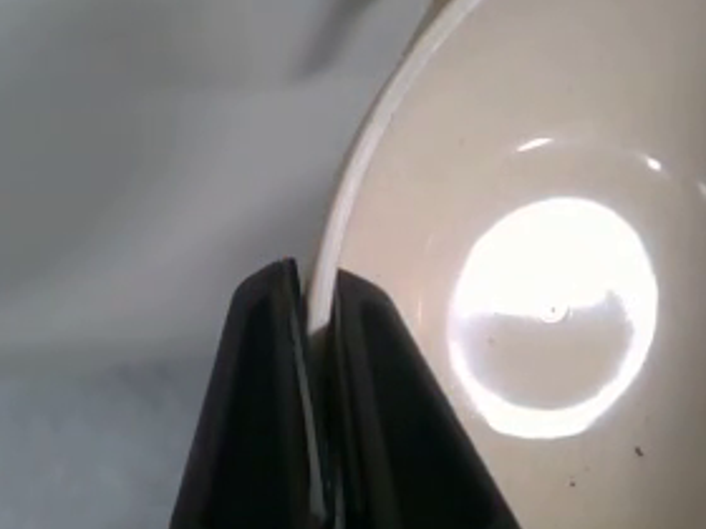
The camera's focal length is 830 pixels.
Tell me the distance from the viewpoint to the point at <69, 23>.

About 25.8 cm.

How far back from the lens is the point at <245, 227>?

About 45.1 cm.

how far away is the point at <543, 500> from the camera in this shot

About 18.4 cm.

The point at <6, 243> and the point at <455, 333>: which of them is farther from the lens?

The point at <6, 243>.

How far would I have to move to get from the point at <6, 243> to the point at <649, 134> in a straight line?

About 31.9 cm.

Work out how far the point at <649, 134> is from the camera's viewpoint.

About 18.5 cm.

Tell me how far into the scene the point at <679, 517> sits, measured from the camera.

About 18.3 cm.

What distance is there between the point at <245, 227> and the point at <679, 517>?

About 30.7 cm.

